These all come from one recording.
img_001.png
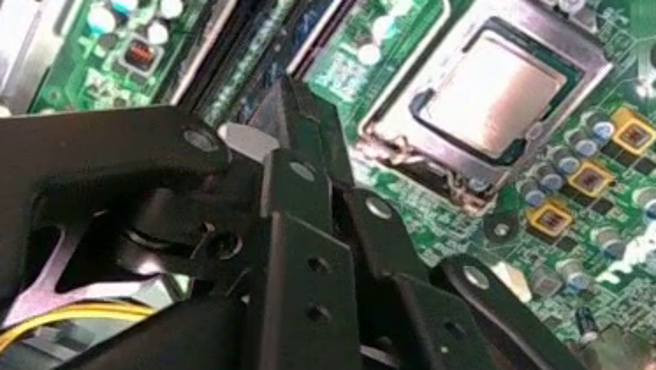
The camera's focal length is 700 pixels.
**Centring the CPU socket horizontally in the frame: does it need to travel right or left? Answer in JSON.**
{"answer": "left"}

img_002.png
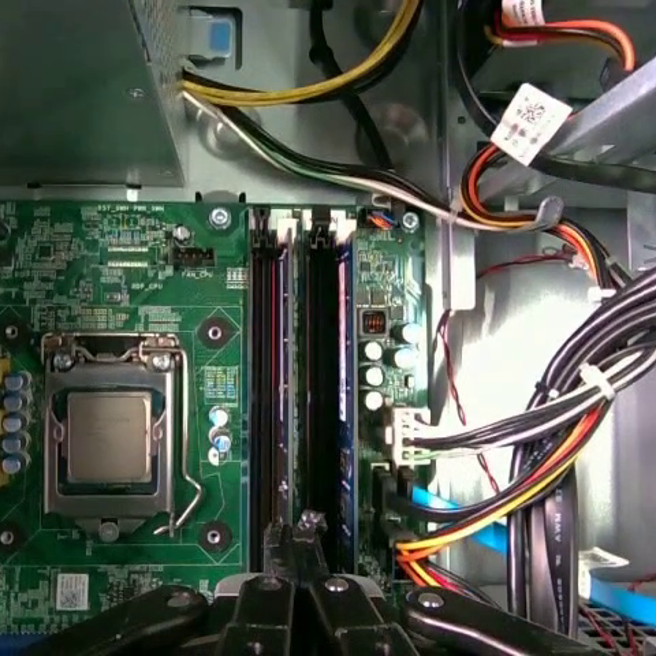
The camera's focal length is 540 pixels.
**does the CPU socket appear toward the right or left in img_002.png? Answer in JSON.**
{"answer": "left"}

